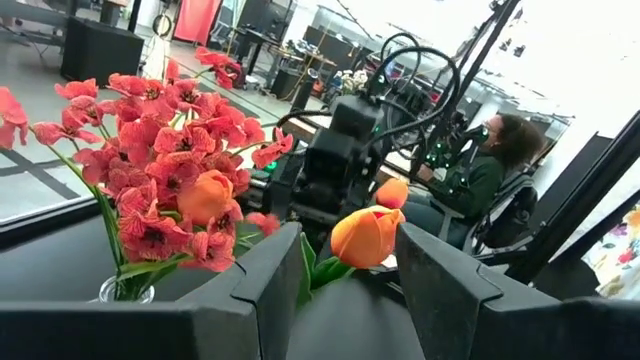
**After going 4 inches forward, am I still short of the blossom @ [265, 221]?
[a] Yes
[b] No**
a

**How far does the blossom @ [265, 221] sit to either side of the jaws?
[a] left: 2.5 inches
[b] right: 2.5 inches**
a

